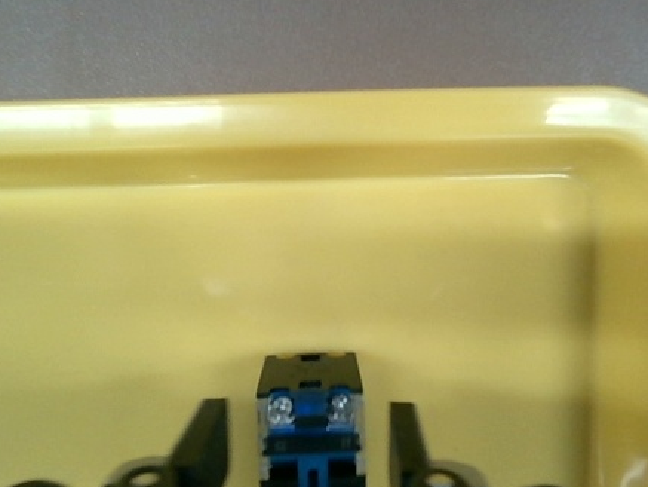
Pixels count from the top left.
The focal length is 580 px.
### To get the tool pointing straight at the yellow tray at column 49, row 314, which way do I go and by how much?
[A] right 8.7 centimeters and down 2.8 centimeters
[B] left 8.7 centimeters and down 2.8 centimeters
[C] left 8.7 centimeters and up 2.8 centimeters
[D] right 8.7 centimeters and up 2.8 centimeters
[C]

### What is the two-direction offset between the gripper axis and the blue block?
Left 0.1 centimeters and down 0.2 centimeters

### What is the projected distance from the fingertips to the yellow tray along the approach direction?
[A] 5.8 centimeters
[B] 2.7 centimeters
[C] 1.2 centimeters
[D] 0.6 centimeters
[B]

